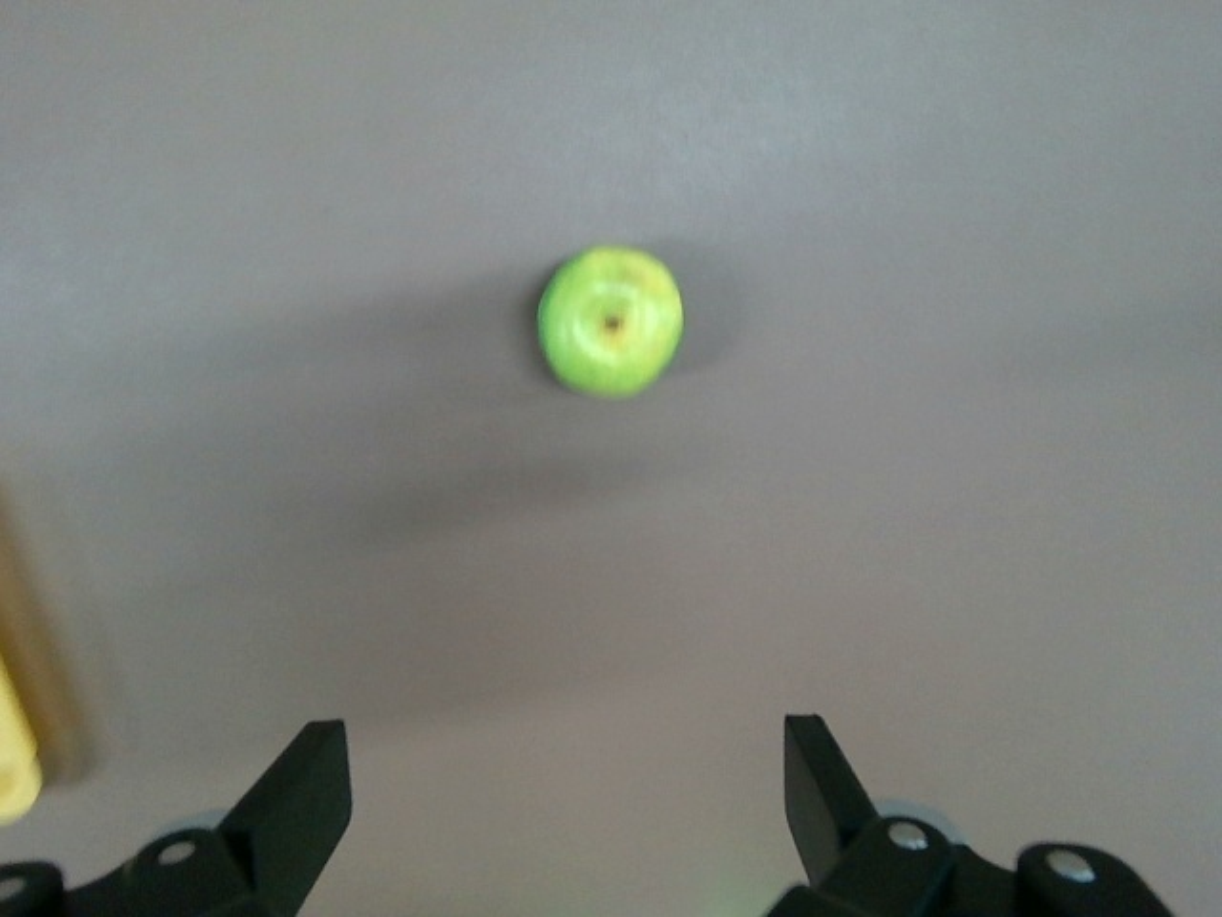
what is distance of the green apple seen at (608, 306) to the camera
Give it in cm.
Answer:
38.9 centimeters
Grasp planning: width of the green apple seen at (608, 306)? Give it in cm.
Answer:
7.7 centimeters
